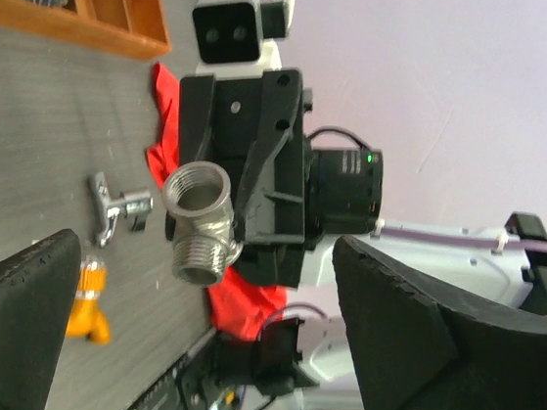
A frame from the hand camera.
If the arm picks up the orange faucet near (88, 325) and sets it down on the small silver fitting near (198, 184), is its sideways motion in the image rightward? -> yes
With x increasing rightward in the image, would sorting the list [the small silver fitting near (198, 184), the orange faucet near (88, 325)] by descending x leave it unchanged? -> yes
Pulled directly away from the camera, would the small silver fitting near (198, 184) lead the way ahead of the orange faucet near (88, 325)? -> no
